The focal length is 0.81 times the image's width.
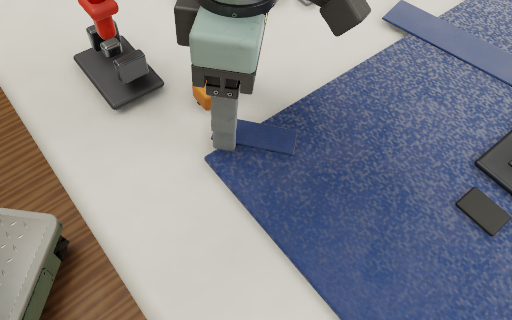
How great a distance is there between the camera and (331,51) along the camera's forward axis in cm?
48.3

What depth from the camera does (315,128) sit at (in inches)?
16.24

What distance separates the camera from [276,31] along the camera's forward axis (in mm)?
497

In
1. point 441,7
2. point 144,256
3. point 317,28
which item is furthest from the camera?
point 441,7

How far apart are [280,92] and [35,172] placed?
1.024m

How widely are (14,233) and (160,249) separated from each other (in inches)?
30.16

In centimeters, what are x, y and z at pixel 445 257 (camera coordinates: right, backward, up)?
(15.8, -34.6, -8.1)

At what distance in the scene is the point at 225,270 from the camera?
1.102 feet

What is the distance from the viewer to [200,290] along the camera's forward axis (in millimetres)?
326

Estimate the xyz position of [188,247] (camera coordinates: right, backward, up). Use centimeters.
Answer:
(-5.6, -34.5, -7.2)

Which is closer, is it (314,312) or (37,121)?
(314,312)

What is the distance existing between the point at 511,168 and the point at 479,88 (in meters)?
0.109

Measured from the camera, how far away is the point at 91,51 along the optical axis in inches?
17.50

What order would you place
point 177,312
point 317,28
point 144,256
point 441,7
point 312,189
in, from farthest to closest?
point 441,7 → point 317,28 → point 312,189 → point 144,256 → point 177,312

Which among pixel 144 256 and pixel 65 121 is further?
pixel 65 121

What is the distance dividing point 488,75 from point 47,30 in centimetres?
50.2

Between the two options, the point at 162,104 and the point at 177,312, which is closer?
the point at 177,312

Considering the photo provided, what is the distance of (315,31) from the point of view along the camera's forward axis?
50.1 centimetres

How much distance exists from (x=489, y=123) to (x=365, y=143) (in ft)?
0.451

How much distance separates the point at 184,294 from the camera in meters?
0.324

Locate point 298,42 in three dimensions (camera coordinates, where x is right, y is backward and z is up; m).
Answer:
(0.050, -0.489, 0.138)

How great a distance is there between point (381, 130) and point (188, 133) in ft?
0.629

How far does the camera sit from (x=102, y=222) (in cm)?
35.3
